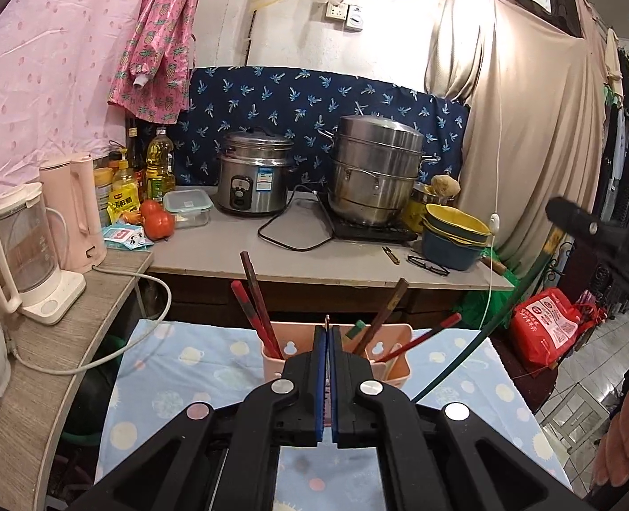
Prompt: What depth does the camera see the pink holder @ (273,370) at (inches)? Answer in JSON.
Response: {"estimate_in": 10.9}

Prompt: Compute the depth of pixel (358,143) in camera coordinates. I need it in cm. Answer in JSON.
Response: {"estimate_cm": 71.2}

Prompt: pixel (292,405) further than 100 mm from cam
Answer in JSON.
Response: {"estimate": false}

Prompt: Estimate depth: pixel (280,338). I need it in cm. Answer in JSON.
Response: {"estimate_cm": 32.7}

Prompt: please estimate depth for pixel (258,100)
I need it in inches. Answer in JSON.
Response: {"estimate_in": 36.0}

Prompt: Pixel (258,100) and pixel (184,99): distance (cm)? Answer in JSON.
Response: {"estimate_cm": 29.0}

